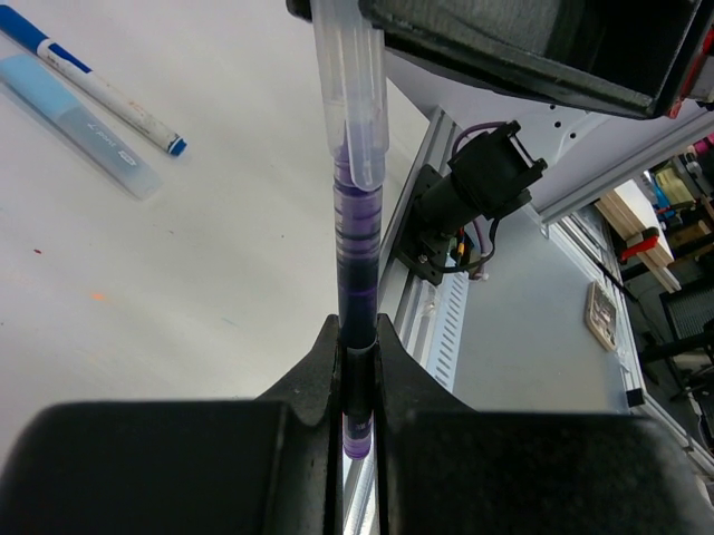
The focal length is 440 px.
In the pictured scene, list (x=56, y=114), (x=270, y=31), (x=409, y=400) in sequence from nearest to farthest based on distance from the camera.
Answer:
(x=409, y=400), (x=56, y=114), (x=270, y=31)

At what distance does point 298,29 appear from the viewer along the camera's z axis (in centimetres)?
57.3

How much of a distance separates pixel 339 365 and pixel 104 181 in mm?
273

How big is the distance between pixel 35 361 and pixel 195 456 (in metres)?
0.26

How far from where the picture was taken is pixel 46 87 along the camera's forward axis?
28.8cm

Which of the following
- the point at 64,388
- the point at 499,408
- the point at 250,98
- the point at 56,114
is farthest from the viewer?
the point at 499,408

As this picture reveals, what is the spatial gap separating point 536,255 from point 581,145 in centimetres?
20.1

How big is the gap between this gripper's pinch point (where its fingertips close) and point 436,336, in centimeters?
32.0

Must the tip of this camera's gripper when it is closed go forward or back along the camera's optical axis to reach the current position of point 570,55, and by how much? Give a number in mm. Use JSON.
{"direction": "back", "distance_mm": 55}

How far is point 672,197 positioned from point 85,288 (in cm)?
488.6

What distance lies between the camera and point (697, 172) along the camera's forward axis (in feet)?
13.36

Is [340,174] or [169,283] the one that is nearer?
[340,174]

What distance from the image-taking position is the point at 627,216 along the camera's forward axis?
3.357 feet

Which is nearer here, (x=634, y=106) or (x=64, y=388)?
(x=634, y=106)

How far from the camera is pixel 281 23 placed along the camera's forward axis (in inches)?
21.73

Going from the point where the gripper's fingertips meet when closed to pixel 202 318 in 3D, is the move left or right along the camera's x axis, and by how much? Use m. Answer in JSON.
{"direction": "left", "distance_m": 0.110}

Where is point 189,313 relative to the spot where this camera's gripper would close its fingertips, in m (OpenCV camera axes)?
(-0.117, 0.012, 0.148)

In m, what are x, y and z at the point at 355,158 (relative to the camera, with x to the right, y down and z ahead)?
(-0.001, -0.020, 0.080)

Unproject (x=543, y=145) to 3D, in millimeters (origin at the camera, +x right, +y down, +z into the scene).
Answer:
(180, -123, 433)

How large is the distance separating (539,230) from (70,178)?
727 millimetres

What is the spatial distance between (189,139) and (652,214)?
1213mm

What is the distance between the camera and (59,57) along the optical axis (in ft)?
1.01

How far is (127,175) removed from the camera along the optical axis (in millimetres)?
304

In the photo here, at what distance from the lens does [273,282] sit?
1.168 ft

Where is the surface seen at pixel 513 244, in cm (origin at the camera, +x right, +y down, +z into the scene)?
(23.9, -3.9, 69.5)

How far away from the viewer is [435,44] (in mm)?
67

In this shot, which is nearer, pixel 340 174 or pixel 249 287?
pixel 340 174
